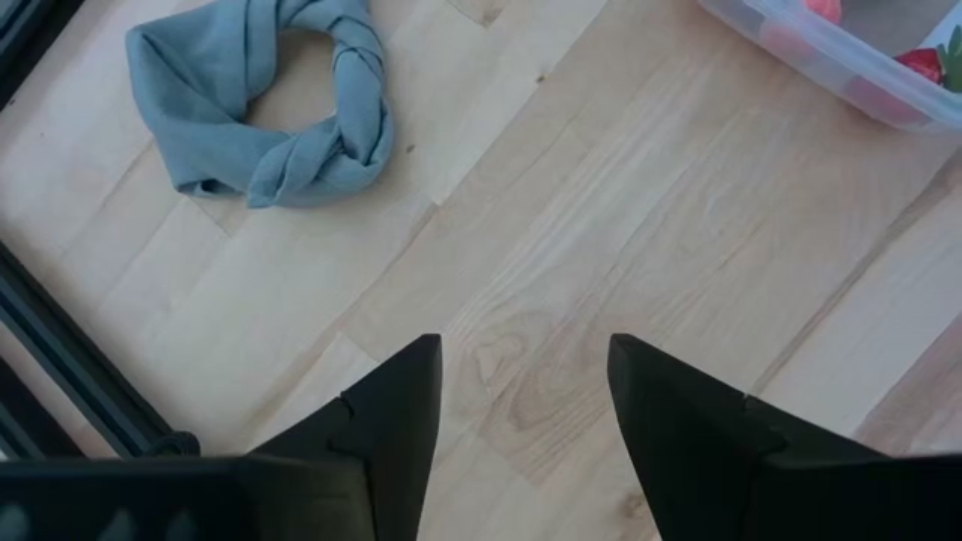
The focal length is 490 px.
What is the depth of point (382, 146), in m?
0.266
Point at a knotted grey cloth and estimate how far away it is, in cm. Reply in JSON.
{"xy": [202, 53], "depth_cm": 28.4}
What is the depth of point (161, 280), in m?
0.308
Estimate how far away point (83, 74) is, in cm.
33.4
